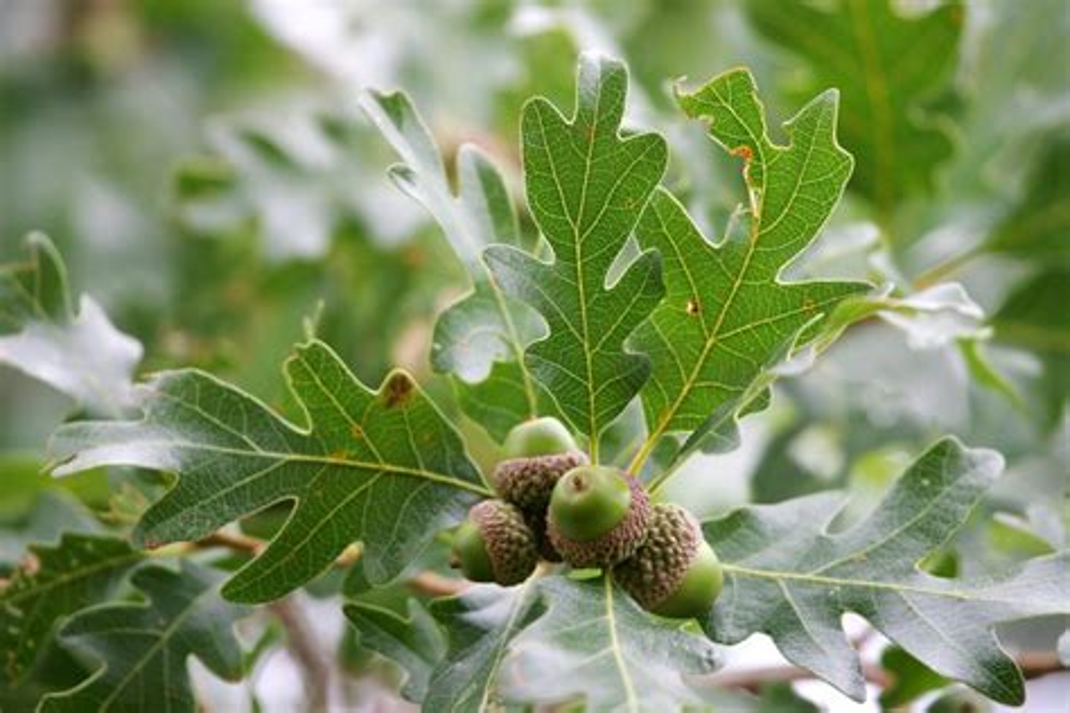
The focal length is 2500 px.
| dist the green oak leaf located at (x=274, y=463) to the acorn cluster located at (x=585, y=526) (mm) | 61 |
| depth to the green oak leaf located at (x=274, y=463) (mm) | 468 |
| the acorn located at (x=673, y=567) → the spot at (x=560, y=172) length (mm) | 76 |
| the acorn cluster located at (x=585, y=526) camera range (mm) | 453 |
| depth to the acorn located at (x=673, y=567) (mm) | 463 |
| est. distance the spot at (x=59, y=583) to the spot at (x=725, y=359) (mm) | 149 |
